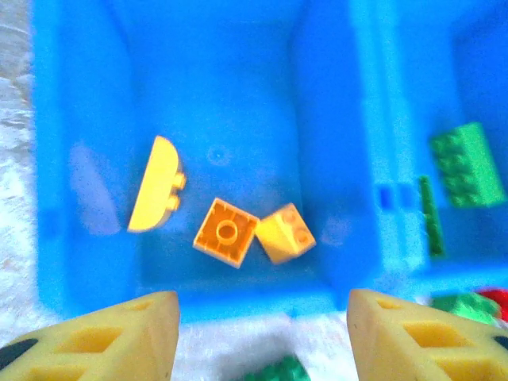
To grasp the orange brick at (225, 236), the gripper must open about three centimetres.
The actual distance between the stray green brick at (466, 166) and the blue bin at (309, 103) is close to thirteen centimetres.
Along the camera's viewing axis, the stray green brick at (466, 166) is twenty-four centimetres out.
